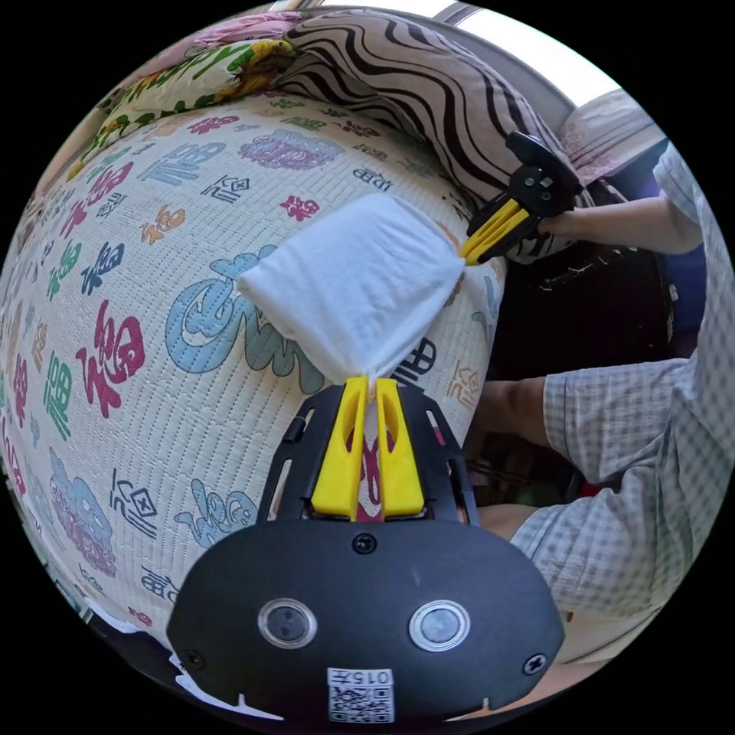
Camera distance of the spot at pixel 212,231 in centimeters? Answer: 18.8
Could you estimate how far the spot at pixel 278,397 is from the camera in centimeters? Answer: 20.6
Depth reading at the spot at pixel 261,225 in centimeters? Answer: 21.5
